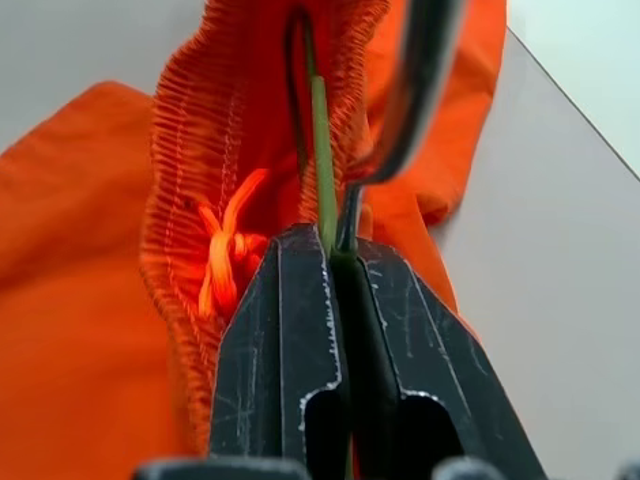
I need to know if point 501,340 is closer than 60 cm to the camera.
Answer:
yes
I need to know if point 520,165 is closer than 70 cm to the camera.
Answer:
yes
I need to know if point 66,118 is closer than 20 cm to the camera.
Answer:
no
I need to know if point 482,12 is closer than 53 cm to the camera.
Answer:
yes
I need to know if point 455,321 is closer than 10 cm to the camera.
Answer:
yes
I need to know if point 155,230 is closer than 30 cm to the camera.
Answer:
yes
